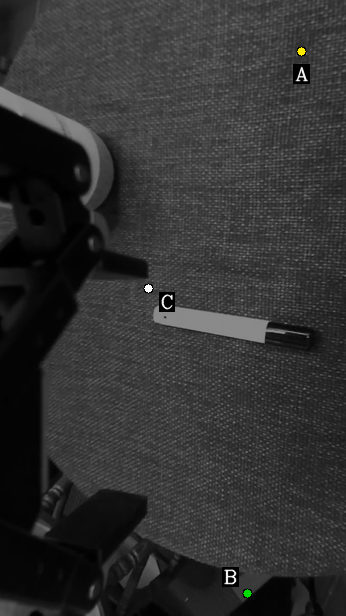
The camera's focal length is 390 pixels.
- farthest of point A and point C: Point C.
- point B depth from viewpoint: 115.0 cm.
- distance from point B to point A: 134.4 cm.
